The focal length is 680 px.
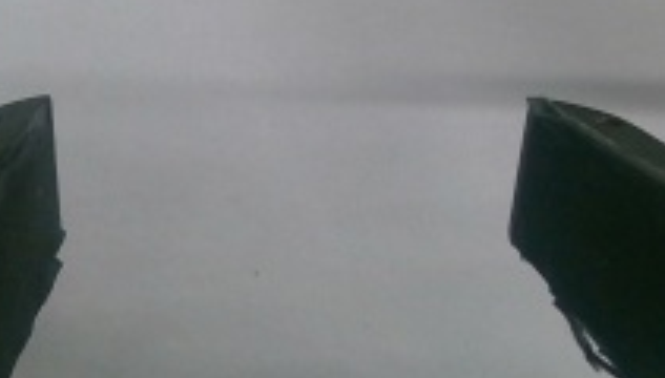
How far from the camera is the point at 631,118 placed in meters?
0.197

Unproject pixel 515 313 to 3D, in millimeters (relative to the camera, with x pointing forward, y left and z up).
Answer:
(149, -36, -25)

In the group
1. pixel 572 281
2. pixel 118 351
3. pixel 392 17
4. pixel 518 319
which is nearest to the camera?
pixel 572 281

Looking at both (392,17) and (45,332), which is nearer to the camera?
(45,332)

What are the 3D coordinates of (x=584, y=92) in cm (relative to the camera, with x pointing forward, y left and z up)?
(19.7, -6.7, 2.7)

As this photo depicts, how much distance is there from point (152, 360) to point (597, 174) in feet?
0.252

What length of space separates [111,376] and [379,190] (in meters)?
0.071

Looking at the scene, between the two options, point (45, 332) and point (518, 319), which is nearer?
point (45, 332)

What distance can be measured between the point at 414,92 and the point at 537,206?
0.265 feet

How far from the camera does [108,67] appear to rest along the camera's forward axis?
0.153 meters

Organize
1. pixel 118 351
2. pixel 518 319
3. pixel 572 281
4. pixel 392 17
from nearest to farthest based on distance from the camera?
pixel 572 281 → pixel 118 351 → pixel 518 319 → pixel 392 17

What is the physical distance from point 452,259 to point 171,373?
64 millimetres

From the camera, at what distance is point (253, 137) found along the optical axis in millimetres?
154

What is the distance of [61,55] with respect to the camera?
151 millimetres

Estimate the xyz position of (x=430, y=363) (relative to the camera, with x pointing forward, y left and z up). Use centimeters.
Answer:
(13.6, -1.7, -3.3)

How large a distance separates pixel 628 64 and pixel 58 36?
0.160 meters

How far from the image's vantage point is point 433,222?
0.513 ft

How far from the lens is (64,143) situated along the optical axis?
0.138 metres

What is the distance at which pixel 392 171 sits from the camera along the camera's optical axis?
0.528 ft

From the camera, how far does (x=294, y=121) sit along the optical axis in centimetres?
16.1

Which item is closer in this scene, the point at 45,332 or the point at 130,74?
the point at 45,332

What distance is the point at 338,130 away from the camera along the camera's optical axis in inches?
6.43
